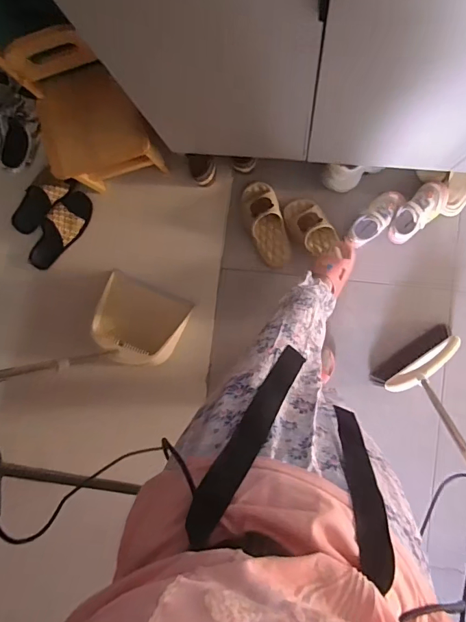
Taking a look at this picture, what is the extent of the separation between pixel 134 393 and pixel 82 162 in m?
0.66

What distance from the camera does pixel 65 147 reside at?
1047 mm

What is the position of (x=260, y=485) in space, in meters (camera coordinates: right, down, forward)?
(0.025, 0.155, 0.378)

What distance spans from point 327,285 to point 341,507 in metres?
0.78

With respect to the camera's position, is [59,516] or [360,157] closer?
[59,516]

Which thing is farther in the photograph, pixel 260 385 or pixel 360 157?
pixel 360 157

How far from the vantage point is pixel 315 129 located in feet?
3.28

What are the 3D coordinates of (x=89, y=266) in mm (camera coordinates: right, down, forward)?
(-451, -142, 1335)

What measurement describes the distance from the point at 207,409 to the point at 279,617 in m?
0.29

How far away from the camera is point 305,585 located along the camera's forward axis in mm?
281

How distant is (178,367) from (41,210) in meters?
0.62

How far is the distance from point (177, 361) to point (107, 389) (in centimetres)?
22.0

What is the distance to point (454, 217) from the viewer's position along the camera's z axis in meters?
1.15

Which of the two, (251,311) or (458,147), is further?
(251,311)

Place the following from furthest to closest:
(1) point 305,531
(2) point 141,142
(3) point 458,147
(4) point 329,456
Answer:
1. (2) point 141,142
2. (3) point 458,147
3. (4) point 329,456
4. (1) point 305,531

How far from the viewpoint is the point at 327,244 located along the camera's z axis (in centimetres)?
117.8

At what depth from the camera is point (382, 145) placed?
99.1 centimetres

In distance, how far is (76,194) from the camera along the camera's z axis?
1277mm

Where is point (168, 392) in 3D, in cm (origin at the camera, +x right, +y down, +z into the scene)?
(-19.2, 24.4, 128.1)

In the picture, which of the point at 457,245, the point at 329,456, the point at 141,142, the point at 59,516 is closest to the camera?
the point at 329,456

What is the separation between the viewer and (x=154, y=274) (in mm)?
1291

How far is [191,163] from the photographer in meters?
1.20
